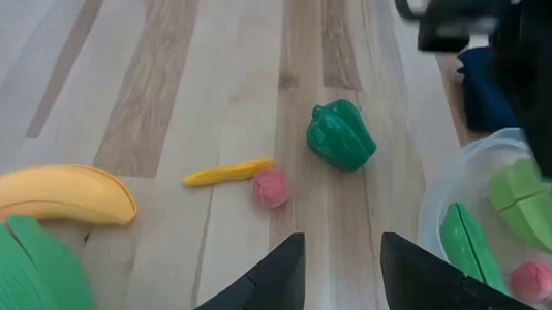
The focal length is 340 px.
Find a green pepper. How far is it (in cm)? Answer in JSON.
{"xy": [340, 134], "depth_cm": 25.1}
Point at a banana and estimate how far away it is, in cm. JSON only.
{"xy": [58, 196], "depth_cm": 20.3}
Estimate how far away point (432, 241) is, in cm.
21.5
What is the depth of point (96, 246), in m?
0.221
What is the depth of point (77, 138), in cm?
25.5
